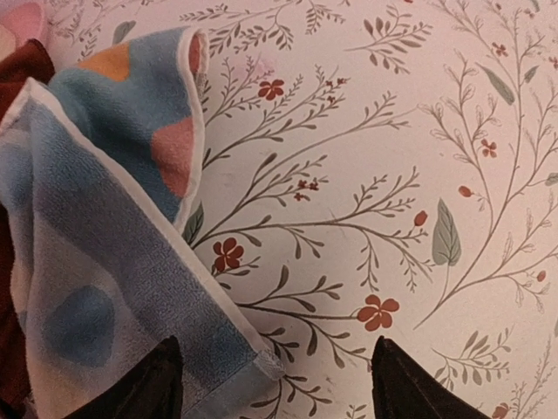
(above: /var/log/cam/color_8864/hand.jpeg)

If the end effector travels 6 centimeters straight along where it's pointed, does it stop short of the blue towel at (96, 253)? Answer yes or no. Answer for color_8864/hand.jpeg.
no
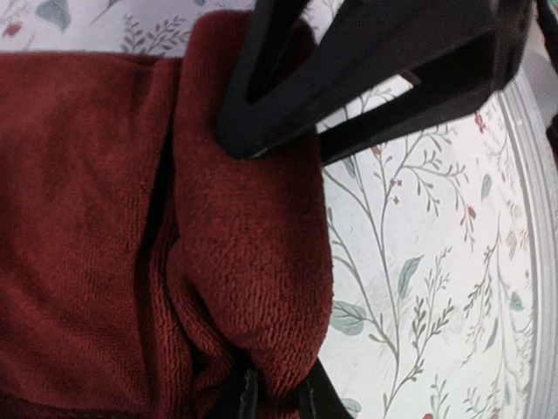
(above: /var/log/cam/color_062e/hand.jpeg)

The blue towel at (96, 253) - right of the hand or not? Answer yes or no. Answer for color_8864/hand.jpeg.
no
